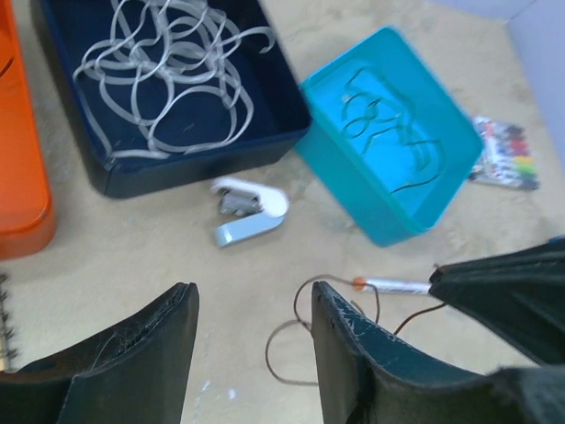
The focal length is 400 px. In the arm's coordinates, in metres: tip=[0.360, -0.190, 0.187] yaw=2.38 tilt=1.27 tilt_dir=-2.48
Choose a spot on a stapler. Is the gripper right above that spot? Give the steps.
Stapler: pixel (255, 201)
Going straight down, the gripper lands at: (160, 341)
Offset right in the picture ≈ 0.061 m
Offset up in the picture ≈ 0.115 m
Picture right, in the arm's axes = (cos(yaw), sin(yaw)) = (cos(2.38), sin(2.38)) = (-0.724, 0.690)
Picture up, in the arm's axes = (-sin(yaw), cos(yaw)) = (-0.690, -0.724)
Move = offset right × picture right + offset up × picture up = 0.061 × (-0.724, 0.690) + 0.115 × (-0.690, -0.724) = (-0.124, -0.041) m
Goal = tip + move = (0.360, -0.190) + (-0.124, -0.041) = (0.236, -0.231) m
Length of the move = √((-0.124)² + (-0.041)²) = 0.131 m
Lined up (within 0.02 m)? 0.131 ≥ 0.02, so no
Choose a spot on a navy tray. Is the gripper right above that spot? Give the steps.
Navy tray: pixel (72, 22)
Going straight down, the gripper lands at: (160, 341)
Offset right in the picture ≈ -0.107 m
Offset up in the picture ≈ 0.250 m
Picture right, in the arm's axes = (cos(yaw), sin(yaw)) = (cos(2.38), sin(2.38)) = (-0.724, 0.690)
Picture up, in the arm's axes = (-sin(yaw), cos(yaw)) = (-0.690, -0.724)
Move = offset right × picture right + offset up × picture up = -0.107 × (-0.724, 0.690) + 0.250 × (-0.690, -0.724) = (-0.095, -0.255) m
Goal = tip + move = (0.360, -0.190) + (-0.095, -0.255) = (0.265, -0.445) m
Length of the move = √((-0.095)² + (-0.255)²) = 0.272 m
Lined up (within 0.02 m)? 0.272 ≥ 0.02, so no
